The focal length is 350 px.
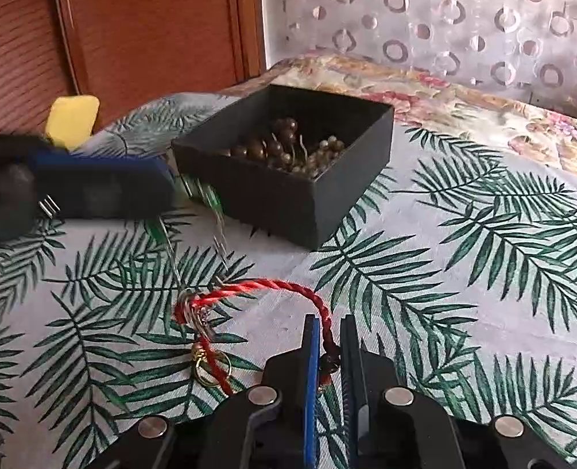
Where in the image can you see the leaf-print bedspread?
(504,283)

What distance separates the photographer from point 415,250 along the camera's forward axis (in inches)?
8.79

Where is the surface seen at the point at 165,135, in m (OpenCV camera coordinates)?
(-0.149, -0.117, 0.394)

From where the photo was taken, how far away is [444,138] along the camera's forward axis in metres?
0.330

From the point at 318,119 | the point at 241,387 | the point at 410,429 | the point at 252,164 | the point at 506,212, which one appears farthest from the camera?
the point at 318,119

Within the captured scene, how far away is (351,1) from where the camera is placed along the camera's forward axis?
176.3 centimetres

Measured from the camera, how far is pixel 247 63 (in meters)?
1.388

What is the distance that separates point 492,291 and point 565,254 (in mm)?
81

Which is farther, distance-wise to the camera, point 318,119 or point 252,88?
point 252,88

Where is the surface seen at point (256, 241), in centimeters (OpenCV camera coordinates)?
(-2.2, 0.5, 24.5)

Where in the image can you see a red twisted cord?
(275,284)

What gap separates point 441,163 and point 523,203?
0.084 metres

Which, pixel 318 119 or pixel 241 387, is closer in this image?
pixel 241 387

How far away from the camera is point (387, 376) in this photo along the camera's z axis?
87mm

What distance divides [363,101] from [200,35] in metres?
1.108

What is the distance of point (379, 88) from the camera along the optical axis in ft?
3.920

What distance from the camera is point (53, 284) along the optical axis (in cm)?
23.5

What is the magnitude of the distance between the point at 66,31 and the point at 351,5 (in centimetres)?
168.5

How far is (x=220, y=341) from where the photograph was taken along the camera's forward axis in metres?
0.189
